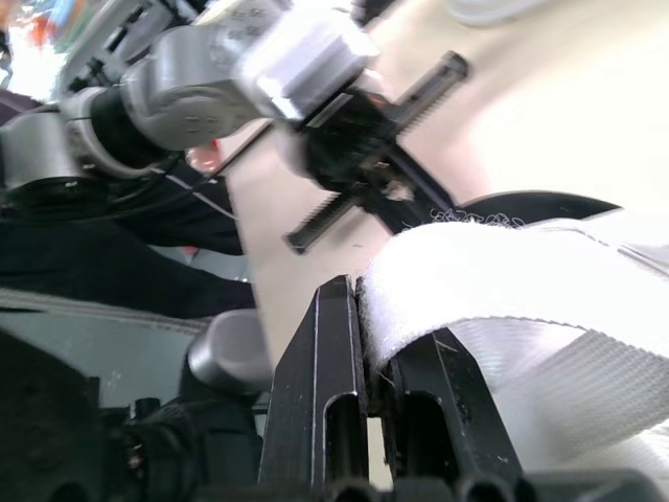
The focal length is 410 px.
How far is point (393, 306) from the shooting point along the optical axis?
6.7 cm

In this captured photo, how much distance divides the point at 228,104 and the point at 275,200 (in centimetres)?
10.8

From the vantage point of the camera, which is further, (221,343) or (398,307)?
(221,343)

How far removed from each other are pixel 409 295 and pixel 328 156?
0.442 feet

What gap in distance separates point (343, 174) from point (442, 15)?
19.6 centimetres

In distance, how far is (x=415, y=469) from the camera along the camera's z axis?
0.205 ft

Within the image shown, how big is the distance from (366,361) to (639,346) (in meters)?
0.042

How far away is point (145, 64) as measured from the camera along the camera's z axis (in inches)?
9.12

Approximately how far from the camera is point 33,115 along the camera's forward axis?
10.77 inches

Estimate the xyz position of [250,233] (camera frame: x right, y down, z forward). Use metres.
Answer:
(-0.068, -0.015, 0.328)

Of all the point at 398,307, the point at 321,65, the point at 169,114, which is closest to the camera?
the point at 398,307

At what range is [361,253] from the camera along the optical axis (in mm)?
253

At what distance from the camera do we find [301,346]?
0.229 feet

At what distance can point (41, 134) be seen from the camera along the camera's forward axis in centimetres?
26.9

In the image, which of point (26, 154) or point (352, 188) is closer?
point (352, 188)

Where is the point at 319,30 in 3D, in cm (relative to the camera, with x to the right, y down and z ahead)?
(-0.7, -9.1, 16.7)

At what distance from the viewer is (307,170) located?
8.34 inches
